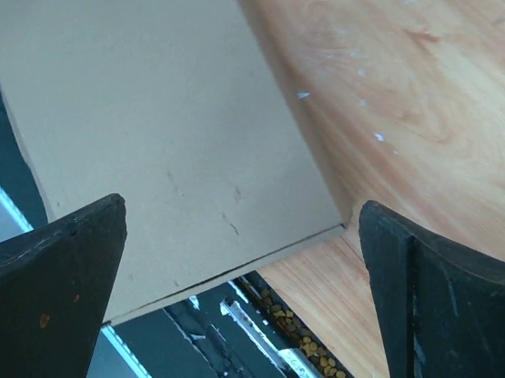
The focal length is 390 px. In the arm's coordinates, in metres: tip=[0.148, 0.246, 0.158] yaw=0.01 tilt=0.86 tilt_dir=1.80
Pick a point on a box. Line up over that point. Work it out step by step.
Box: pixel (157, 116)
Spot straight below the gripper: (284, 182)
Offset right in the image ≈ -0.081 m
Offset up in the image ≈ 0.041 m
Image right, in the arm's axes = (cos(yaw), sin(yaw)) = (cos(0.01), sin(0.01)) = (1.000, 0.010)
Image up, in the arm's axes = (-sin(yaw), cos(yaw)) = (-0.010, 1.000)
Move = offset right * image right + offset up * image up = -0.081 * (1.000, 0.010) + 0.041 * (-0.010, 1.000) = (-0.081, 0.040) m
Goal = tip + move = (0.148, 0.246) + (-0.081, 0.040) = (0.067, 0.286) m
Distance to move = sqrt((-0.081)^2 + 0.040^2) = 0.090 m
Lined up to begin with (within 0.02 m)? 0.090 >= 0.02, so no
